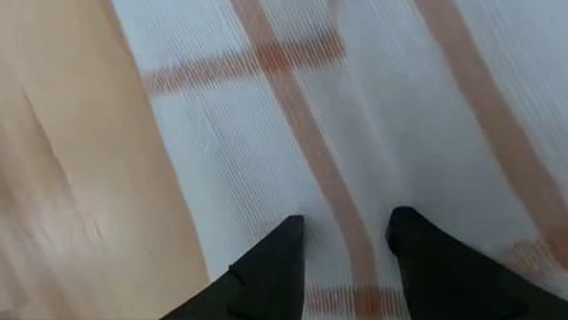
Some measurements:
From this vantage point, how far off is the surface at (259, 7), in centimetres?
In camera coordinates, the surface at (259, 7) has a depth of 11.2 cm.
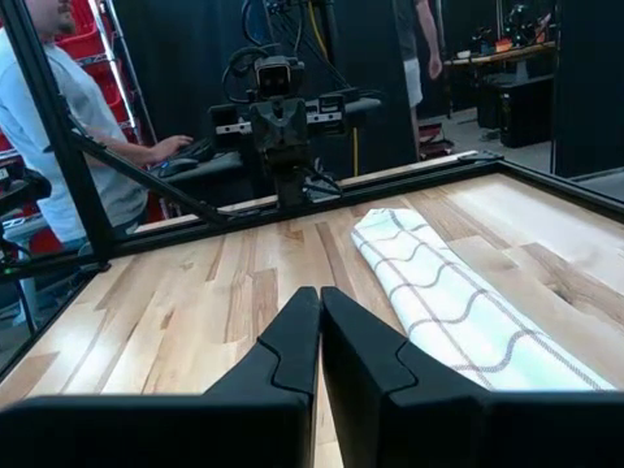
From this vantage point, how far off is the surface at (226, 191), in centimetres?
In camera coordinates, the surface at (226, 191) has a depth of 133.3 cm.
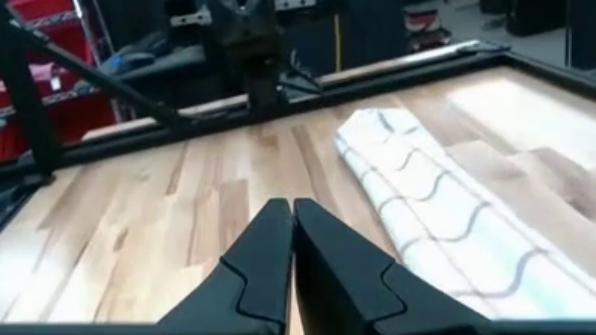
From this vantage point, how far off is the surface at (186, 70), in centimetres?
In camera coordinates, the surface at (186, 70) has a depth of 126.4 cm.
